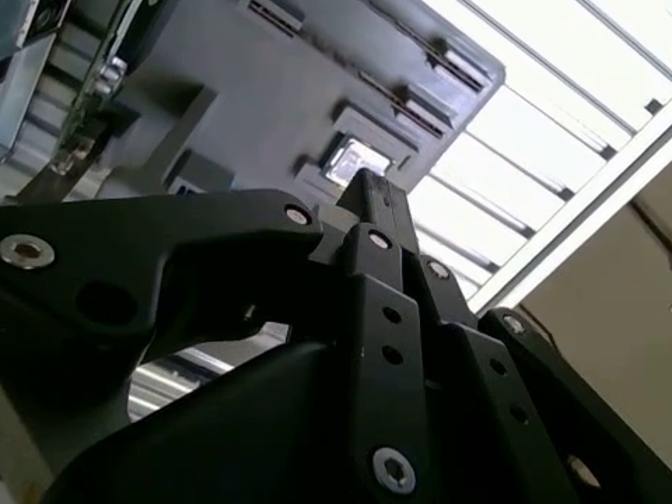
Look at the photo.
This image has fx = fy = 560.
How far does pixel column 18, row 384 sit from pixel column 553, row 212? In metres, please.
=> Approximately 0.385m.
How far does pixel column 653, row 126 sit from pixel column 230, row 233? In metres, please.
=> Approximately 0.356m.
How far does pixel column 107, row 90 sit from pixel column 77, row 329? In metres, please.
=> Approximately 0.247m.
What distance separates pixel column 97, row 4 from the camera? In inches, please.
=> Pixel column 97, row 4 sits about 12.7in away.
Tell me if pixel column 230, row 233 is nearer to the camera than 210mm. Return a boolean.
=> true
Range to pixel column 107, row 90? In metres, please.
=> 0.278m or so.
